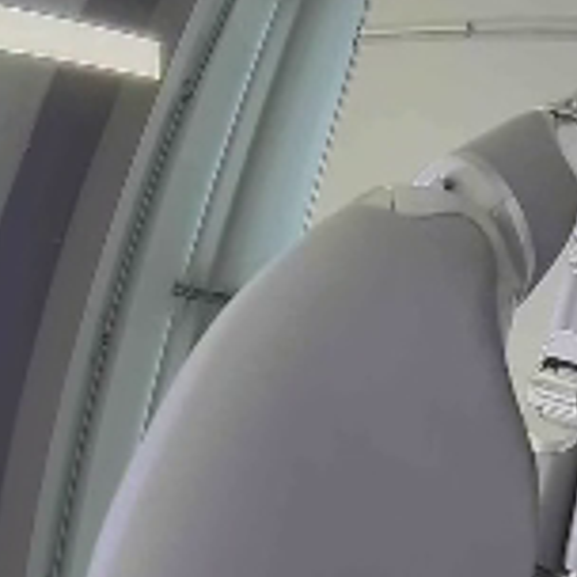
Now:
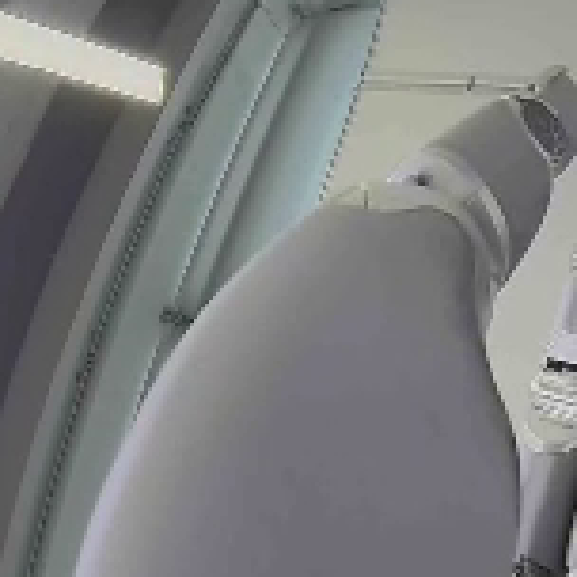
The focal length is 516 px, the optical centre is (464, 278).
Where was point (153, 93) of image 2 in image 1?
[151, 68]
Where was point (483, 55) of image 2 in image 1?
out of view
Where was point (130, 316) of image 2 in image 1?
[142, 293]
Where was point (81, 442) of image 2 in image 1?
[102, 422]
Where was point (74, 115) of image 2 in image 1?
[73, 98]
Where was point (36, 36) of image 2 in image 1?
[30, 23]
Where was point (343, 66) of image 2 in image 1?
[340, 23]
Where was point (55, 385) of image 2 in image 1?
[72, 368]
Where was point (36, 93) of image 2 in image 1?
[33, 79]
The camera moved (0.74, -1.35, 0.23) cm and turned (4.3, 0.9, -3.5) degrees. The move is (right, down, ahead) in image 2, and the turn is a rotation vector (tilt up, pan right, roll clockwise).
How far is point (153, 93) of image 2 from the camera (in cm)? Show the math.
Same point in image 1: (151, 68)
Lens distortion: too large to triangulate
Depth ≈ 132.5 cm
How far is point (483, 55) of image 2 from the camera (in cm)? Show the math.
Same point in image 1: out of view, so can't triangulate
Depth ≈ 132.3 cm
